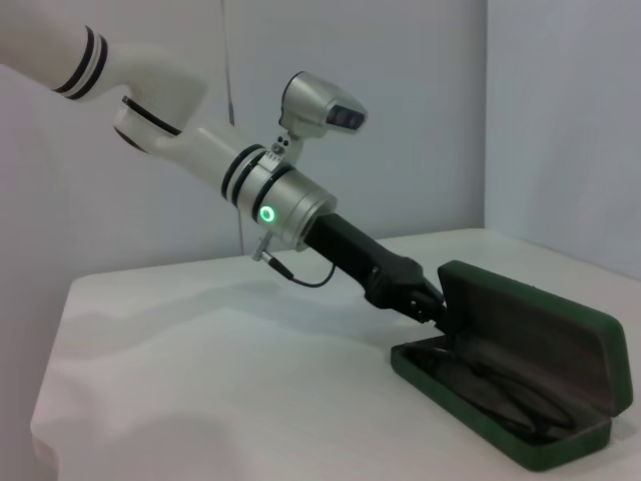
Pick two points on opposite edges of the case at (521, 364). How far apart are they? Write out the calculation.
Real size ≈ 14.1 cm
Endpoints: (446, 321), (610, 416)
Apparent size = √((610 - 446)² + (416 - 321)²) = 190 px
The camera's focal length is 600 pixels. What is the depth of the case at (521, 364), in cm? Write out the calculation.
Depth = focal length · real size / apparent size = 600 · 14.1 / 190 = 44.5 cm
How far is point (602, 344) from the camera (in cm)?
36.0
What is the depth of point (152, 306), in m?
0.618
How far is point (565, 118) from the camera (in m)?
0.752
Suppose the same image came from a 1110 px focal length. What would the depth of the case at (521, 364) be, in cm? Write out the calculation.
Depth = focal length · real size / apparent size = 1110 · 14.1 / 190 = 82.4 cm
